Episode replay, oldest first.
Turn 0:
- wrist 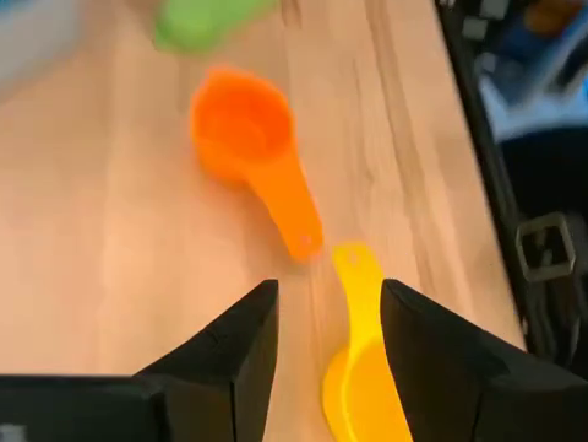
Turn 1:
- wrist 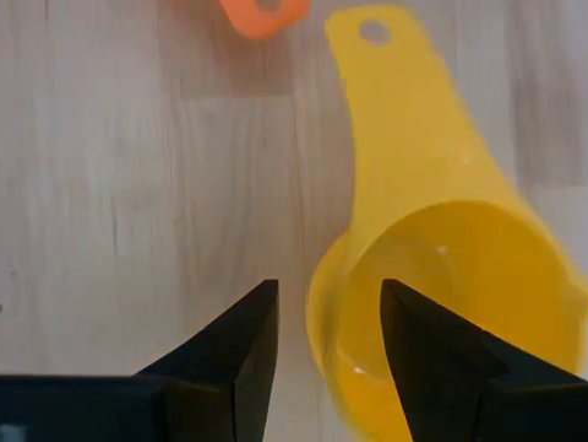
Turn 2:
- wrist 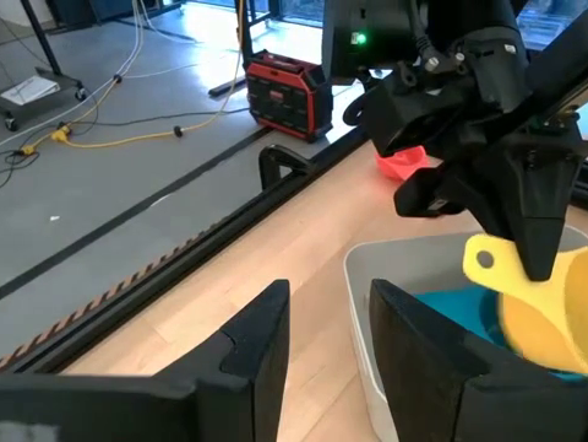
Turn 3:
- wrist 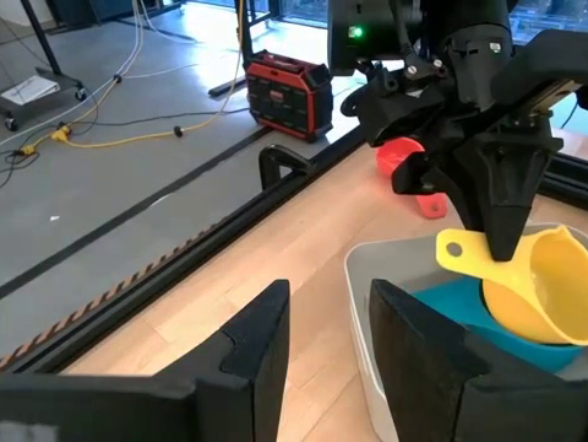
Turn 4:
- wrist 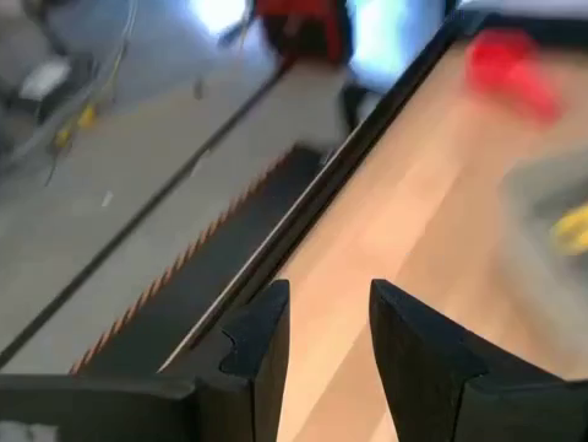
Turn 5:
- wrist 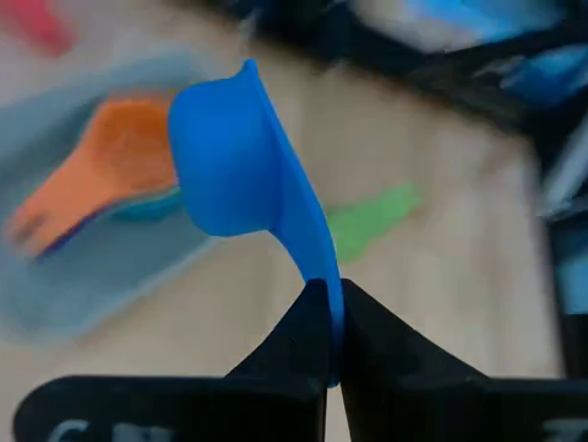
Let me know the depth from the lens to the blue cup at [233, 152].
5.1 inches
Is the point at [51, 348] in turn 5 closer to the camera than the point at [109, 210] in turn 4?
Yes
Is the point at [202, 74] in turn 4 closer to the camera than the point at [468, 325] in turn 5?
No
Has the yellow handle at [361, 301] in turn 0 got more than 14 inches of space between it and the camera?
No
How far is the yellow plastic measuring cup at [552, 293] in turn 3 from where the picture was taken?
11.3 inches
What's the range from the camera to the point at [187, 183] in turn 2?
81.5 inches
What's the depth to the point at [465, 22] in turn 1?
6.6 inches
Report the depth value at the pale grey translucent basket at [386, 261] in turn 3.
13.1 inches
